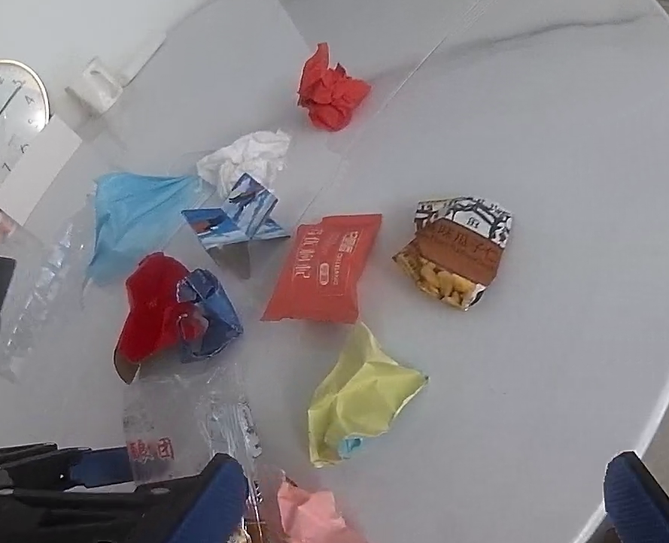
### Camera-to-pink paper wad near x=318, y=531 range, in centimetres? Reply in plain English.
The estimated depth of the pink paper wad near x=318, y=531 from the camera is 17.3 centimetres.

### I'd like to know the distance between the pink paper wad near x=318, y=531 and point x=337, y=80. Answer in centimetres. Reply in plain English.
From the pink paper wad near x=318, y=531 to point x=337, y=80 it is 29.3 centimetres.

### Need the closer of point x=608, y=386 and point x=416, y=7 to the camera. Reply in plain English.
Comparing point x=608, y=386 with point x=416, y=7, the nearer to the camera is point x=608, y=386.

### Could you estimate how far point x=488, y=482 is from the camera, in centimetres? Reply in plain English.
The distance from the camera to point x=488, y=482 comes out to 17.0 centimetres.

### I'm checking: point x=79, y=25 further than 40 centimetres from the camera? Answer yes or no.
Yes

### Along the camera's viewing axis, how much farther is point x=290, y=97 than point x=337, y=80, in centimetres? Reply in plain English.
The depth of point x=290, y=97 exceeds that of point x=337, y=80 by 9.4 centimetres.

### From where this photo was taken, how far away is point x=611, y=172, in centimetres? Reply in plain English.
The distance between the lens and point x=611, y=172 is 22.1 centimetres.

### Tell me the distance between point x=79, y=25 and point x=608, y=386. Answer in centimetres. Reply in plain English.
The Euclidean distance from point x=79, y=25 to point x=608, y=386 measures 106.2 centimetres.

